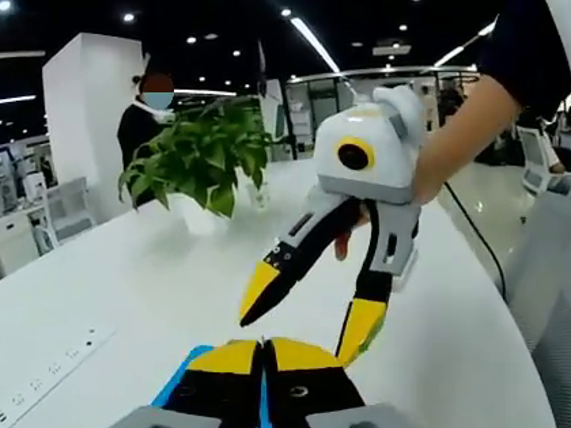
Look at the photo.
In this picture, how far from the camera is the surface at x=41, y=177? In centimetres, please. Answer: 236.1 centimetres
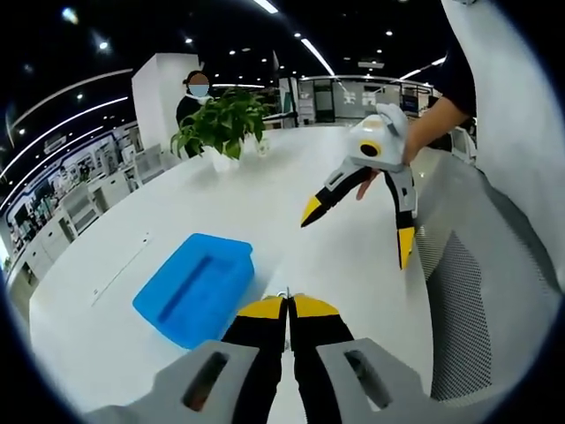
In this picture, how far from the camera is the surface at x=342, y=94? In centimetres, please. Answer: 461.8 centimetres
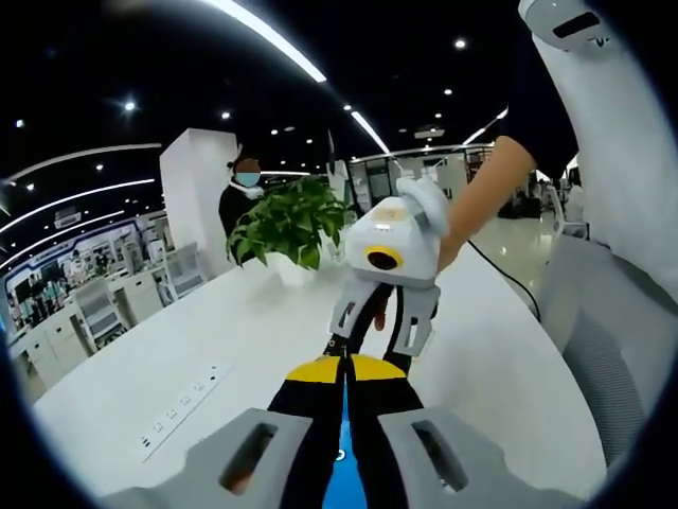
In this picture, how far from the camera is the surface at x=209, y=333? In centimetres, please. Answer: 47.9 centimetres
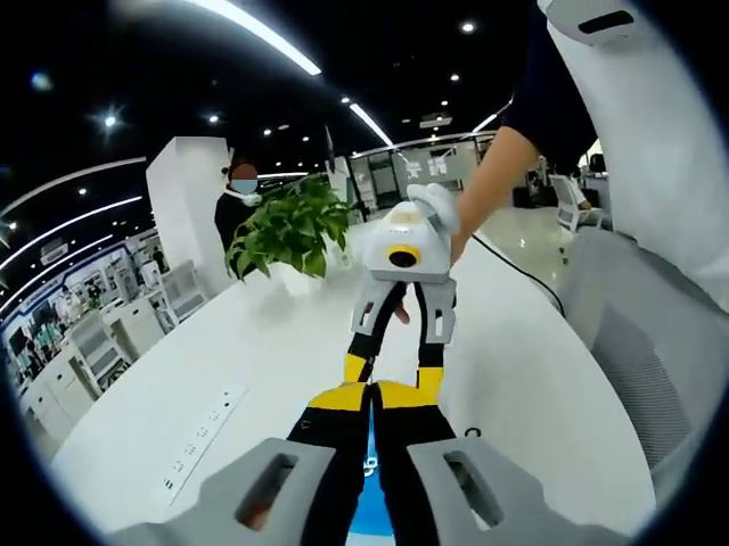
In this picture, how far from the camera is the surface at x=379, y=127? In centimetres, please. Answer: 481.6 centimetres
